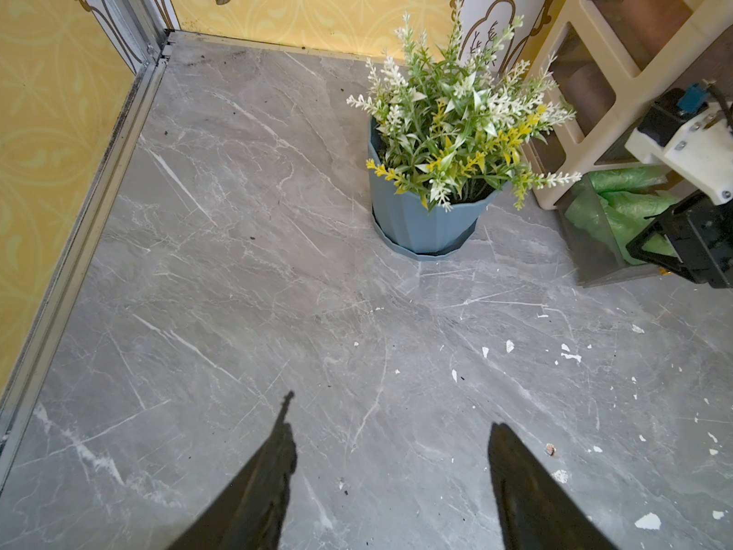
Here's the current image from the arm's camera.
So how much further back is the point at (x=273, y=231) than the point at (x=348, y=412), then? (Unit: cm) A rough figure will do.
6 centimetres
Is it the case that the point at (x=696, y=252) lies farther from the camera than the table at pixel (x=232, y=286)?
no
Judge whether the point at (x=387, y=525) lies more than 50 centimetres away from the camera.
no
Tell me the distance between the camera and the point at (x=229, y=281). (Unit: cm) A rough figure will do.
34 centimetres
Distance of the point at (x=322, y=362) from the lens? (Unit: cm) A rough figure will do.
31 centimetres
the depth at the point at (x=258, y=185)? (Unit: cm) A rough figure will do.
38 centimetres
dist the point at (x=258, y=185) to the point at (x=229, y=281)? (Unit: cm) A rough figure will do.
12 centimetres
